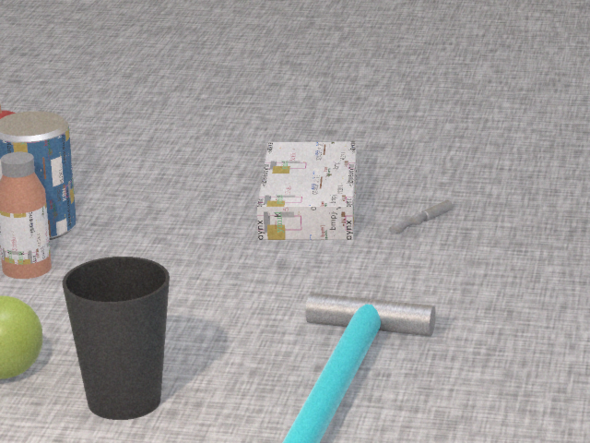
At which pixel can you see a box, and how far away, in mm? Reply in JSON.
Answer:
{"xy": [308, 191], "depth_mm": 1845}

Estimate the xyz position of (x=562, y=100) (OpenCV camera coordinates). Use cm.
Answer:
(30.3, -13.7, 215.4)

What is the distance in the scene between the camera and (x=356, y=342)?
5.202 ft

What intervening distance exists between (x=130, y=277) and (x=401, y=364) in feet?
0.792

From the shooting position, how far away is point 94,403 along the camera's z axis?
1.528 meters

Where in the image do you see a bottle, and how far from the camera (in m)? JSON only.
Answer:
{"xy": [23, 219], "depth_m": 1.741}

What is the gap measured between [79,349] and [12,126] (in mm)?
375

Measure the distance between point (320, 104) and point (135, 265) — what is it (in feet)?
2.157

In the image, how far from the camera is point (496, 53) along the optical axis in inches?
90.57

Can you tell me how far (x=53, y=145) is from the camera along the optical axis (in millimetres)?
1804

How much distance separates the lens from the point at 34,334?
157.2cm

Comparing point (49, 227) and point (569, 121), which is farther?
point (569, 121)

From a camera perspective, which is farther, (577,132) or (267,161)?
(577,132)

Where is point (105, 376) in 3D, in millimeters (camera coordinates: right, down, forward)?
(-150, 122, 1505)

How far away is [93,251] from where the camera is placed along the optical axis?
5.959 feet

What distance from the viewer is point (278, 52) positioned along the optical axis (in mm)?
2325

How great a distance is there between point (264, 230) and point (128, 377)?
356 millimetres

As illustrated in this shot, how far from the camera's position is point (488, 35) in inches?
93.04

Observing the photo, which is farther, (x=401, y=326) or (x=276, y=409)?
(x=401, y=326)
